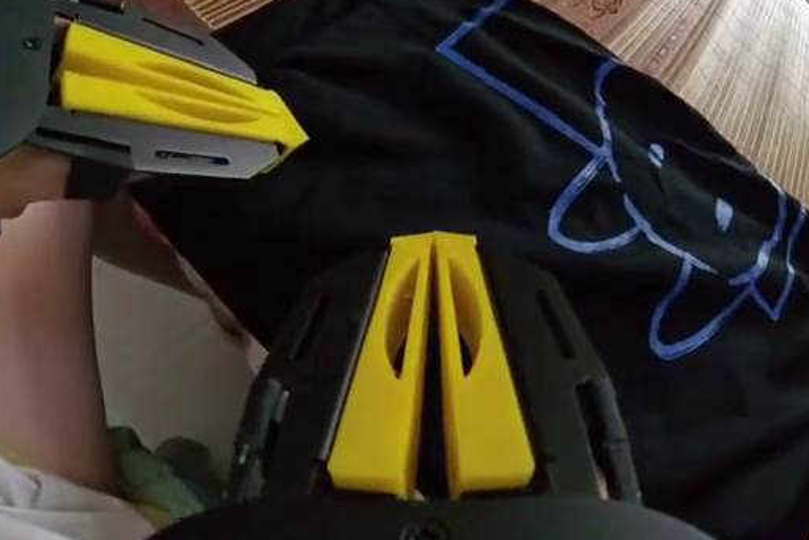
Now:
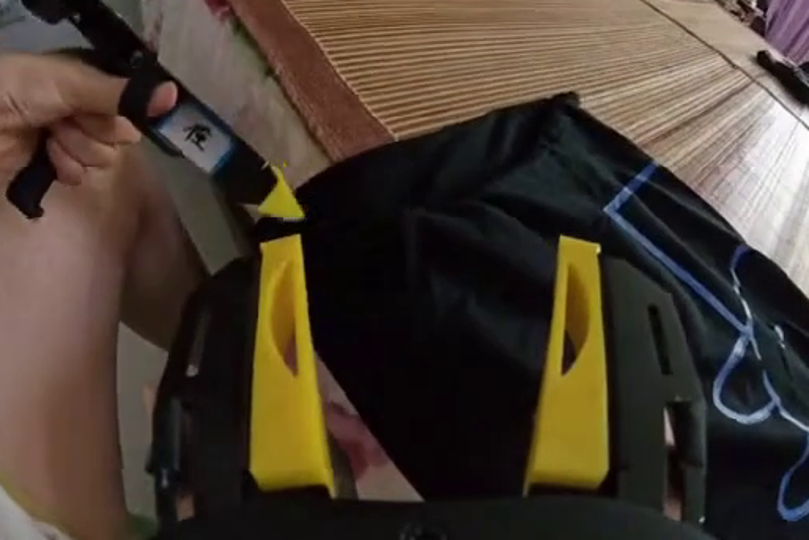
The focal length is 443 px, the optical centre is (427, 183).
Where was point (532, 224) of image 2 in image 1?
[340, 80]
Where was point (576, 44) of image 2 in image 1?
out of view
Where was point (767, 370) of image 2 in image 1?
[630, 193]
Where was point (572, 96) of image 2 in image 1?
out of view
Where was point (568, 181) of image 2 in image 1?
[392, 28]
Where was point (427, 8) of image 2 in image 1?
out of view
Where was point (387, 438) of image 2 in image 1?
[233, 303]
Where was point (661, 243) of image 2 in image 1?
[502, 72]
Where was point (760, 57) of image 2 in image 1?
out of view
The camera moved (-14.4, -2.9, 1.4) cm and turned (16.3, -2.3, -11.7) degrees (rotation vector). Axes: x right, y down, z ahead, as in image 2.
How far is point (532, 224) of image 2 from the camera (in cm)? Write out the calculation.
Match in image 1: (340, 80)
Lens distortion: small
Without the rotation = (340, 80) rotated by (-16.3, 2.3, 11.7) degrees = (370, 194)
Shift in x = 370 - 532 = -162 px
Pixels from centre = 370 - 427 = -57 px
Depth = (focal length * move right - pixels from centre * move ahead) / shift = (443 * (-14.4) - (-57) * 1.4) / (-162) = (-6379.2 - (-79.8)) / (-162) = -6299.4 / (-162) = 38.9 cm
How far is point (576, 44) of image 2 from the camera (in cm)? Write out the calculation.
Match in image 1: out of view, so can't triangulate
Depth: about 80.0 cm
